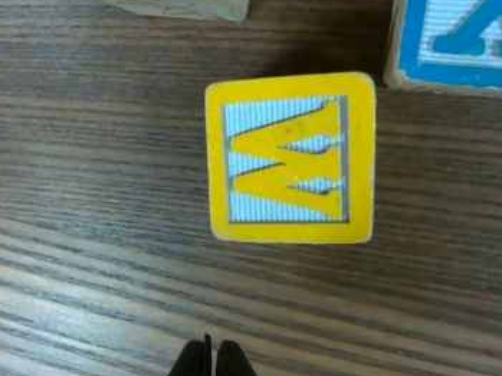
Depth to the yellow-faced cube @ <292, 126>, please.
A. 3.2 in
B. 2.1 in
A.
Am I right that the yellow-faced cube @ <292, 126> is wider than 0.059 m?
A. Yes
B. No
B.
